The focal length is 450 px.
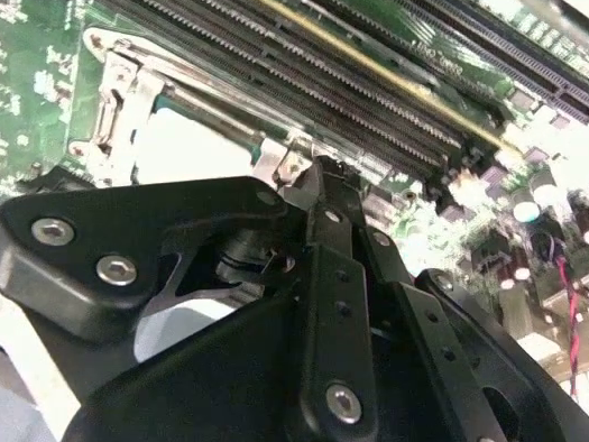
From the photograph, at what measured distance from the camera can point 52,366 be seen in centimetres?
6.4

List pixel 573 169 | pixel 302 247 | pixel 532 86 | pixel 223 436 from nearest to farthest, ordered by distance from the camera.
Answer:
pixel 223 436, pixel 302 247, pixel 532 86, pixel 573 169

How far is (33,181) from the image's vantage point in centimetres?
20.5

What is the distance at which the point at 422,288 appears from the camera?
116 millimetres

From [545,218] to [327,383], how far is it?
136 mm

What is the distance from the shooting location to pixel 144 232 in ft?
0.26

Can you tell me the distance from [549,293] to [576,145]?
6.3cm

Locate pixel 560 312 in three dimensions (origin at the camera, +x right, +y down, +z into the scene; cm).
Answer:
(10.6, 3.6, 17.6)

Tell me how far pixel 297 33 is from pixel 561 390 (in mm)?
116

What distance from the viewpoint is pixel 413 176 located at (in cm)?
16.1

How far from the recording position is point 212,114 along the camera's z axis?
159 millimetres

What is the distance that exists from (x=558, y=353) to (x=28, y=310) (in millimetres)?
182

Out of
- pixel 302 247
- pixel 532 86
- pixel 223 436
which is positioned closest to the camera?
pixel 223 436

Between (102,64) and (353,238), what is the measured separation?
0.366 feet

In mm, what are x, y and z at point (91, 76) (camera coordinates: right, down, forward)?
(-76, -54, 164)

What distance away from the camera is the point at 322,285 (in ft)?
0.28

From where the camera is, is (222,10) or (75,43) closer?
(222,10)

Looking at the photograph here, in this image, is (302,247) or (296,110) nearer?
(302,247)

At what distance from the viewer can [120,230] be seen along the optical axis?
7.8cm

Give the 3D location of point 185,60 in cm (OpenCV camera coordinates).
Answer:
(-3.7, -5.5, 15.0)

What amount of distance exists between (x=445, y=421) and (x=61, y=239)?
6.6cm

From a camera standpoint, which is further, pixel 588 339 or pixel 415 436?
pixel 588 339

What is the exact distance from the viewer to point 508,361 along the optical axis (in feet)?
0.32
